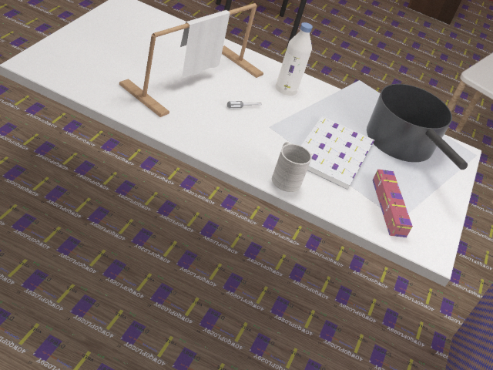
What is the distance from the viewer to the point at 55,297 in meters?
2.055

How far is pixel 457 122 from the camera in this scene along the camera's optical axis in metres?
3.429

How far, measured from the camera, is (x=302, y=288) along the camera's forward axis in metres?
2.321

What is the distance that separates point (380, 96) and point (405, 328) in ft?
3.095

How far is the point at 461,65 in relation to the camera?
12.894 feet

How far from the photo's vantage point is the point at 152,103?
1.652 m

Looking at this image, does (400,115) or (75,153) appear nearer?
(400,115)

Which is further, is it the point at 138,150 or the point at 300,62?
the point at 138,150

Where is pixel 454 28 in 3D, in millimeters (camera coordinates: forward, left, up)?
(4315, -1368, 1024)

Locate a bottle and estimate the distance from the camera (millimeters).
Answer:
(295, 62), 1781 millimeters

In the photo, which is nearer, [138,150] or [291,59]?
[291,59]

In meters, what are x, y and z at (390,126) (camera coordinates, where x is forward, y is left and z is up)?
(1.702, -0.374, 0.153)

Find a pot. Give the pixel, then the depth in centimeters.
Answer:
[406, 134], 169.0 centimeters

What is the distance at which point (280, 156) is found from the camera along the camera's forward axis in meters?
1.510

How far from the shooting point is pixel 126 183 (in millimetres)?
2507

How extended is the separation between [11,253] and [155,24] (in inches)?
34.55

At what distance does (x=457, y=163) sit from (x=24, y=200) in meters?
1.502

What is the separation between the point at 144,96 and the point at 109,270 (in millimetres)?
750

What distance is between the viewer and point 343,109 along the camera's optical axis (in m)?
1.866
